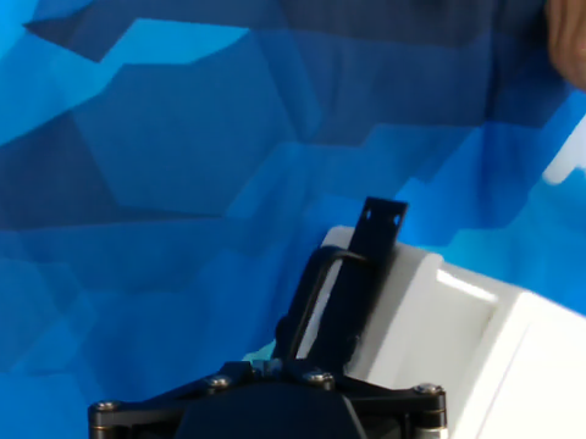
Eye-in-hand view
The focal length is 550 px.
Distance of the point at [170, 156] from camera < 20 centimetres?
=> No
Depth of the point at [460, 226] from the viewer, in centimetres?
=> 51 centimetres
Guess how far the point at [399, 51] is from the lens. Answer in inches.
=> 18 inches
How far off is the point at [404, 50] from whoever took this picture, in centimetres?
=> 46 centimetres
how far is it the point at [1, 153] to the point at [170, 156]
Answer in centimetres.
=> 11 centimetres
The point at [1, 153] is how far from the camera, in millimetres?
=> 345 millimetres
